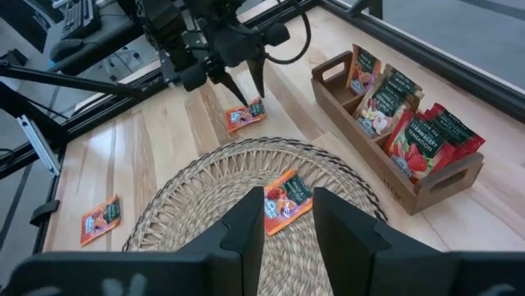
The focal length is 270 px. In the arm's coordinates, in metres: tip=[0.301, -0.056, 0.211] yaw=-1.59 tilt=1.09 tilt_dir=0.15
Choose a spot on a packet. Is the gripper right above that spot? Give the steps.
Packet: pixel (245, 117)
Where the gripper would land: below the picture
Offset right in the picture ~ -0.116 m
Offset up in the picture ~ 0.313 m
Picture right, in the arm's axes = (cos(yaw), sin(yaw)) = (cos(-1.59), sin(-1.59)) = (-0.019, -1.000)
Picture up, in the arm's axes = (-sin(yaw), cos(yaw)) = (1.000, -0.019)
Move = offset right * picture right + offset up * picture up = -0.116 * (-0.019, -1.000) + 0.313 * (1.000, -0.019) = (0.315, 0.110) m
Goal = tip + move = (0.301, -0.056) + (0.315, 0.110) = (0.616, 0.054) m
Length of the move = sqrt(0.315**2 + 0.110**2) = 0.334 m
Lined up (within 0.02 m)? 0.334 >= 0.02, so no
